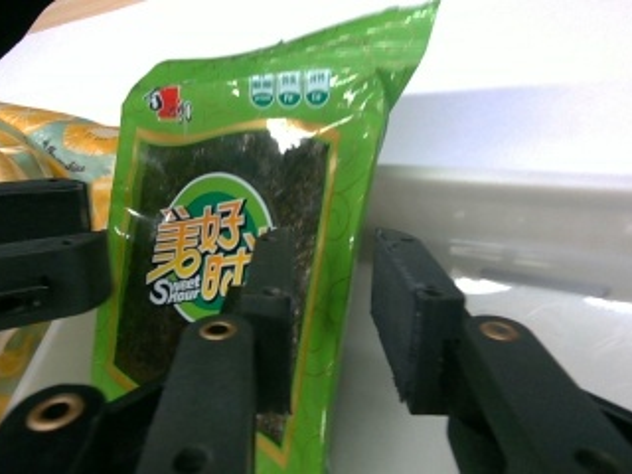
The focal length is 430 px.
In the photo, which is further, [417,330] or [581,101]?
[581,101]

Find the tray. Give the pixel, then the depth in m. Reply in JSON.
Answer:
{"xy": [550, 212], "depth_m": 0.119}

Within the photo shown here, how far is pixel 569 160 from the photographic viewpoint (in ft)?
0.47

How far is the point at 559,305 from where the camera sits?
12.6cm

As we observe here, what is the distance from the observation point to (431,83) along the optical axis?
0.18m

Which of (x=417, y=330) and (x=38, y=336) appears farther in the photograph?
(x=38, y=336)

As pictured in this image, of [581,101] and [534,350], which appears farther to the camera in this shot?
[581,101]

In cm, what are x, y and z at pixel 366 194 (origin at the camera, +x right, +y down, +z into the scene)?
(1.1, -0.9, 9.4)

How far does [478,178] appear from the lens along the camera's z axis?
12.3cm

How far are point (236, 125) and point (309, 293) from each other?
55 mm

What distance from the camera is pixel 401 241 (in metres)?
0.09

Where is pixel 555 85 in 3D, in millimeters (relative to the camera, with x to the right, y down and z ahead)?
(88, -55, 160)

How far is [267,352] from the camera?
0.07 meters

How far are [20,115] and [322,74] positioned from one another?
0.22 metres

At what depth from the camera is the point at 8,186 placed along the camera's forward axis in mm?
145

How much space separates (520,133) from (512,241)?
50mm

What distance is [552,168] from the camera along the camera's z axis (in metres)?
0.14

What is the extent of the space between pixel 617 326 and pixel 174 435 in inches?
4.74
